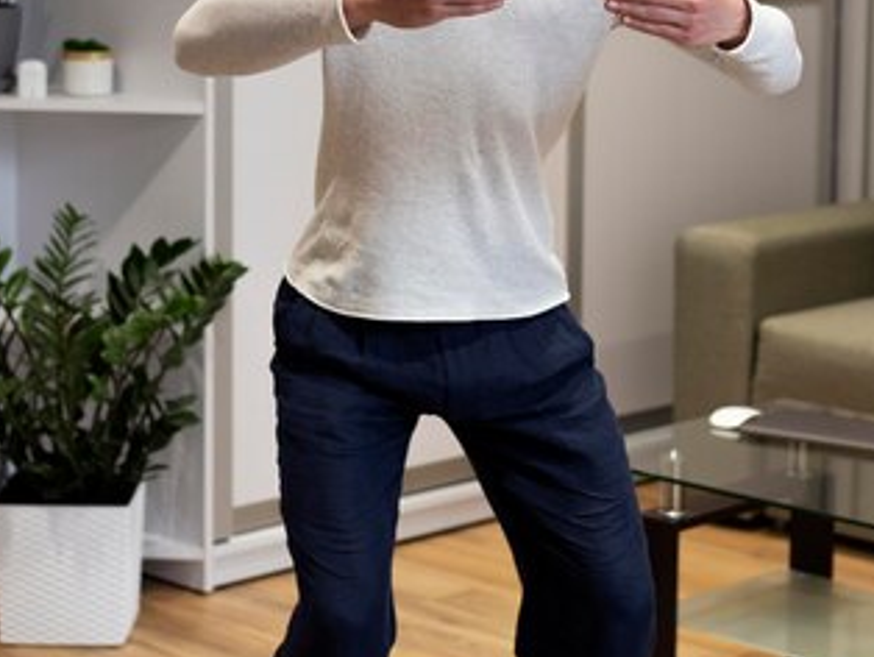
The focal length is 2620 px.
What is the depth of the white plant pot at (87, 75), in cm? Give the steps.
Edge pixels: (60, 75), (114, 75)
True span ≈ 9.2 cm
Span in pixels = 114 − 60 = 54 px
Distance from the camera = focal length × true span ÷ span in pixels = 2620 × 9.2 ÷ 54 = 446.4 cm
